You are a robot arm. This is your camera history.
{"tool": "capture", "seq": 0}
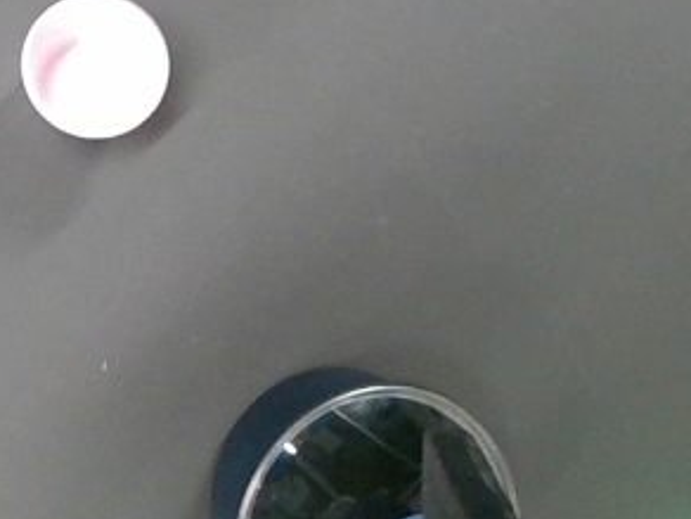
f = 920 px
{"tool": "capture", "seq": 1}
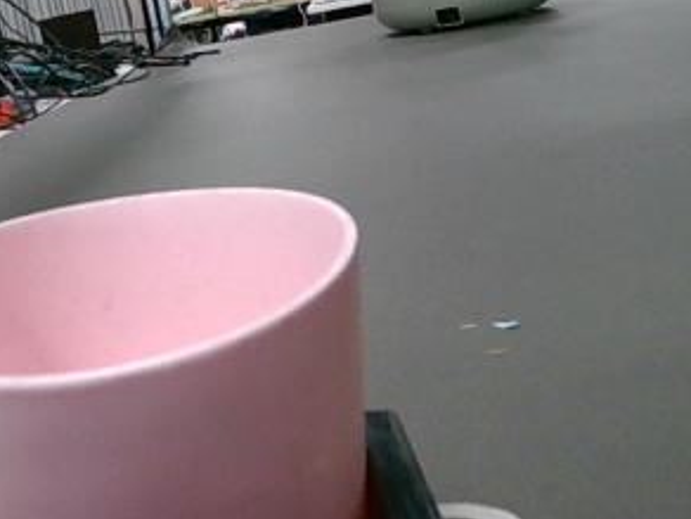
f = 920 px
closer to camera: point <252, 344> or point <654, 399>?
point <252, 344>
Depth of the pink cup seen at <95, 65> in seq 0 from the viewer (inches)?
around 18.6 in
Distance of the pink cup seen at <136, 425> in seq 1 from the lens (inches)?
around 4.0 in
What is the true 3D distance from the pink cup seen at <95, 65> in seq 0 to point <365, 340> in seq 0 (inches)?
around 10.1 in
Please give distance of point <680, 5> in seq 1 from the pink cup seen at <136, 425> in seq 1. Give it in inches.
around 40.6 in
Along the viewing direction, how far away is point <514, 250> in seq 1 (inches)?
around 14.1 in
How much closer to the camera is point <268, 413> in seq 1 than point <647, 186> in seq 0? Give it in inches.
23.0 in
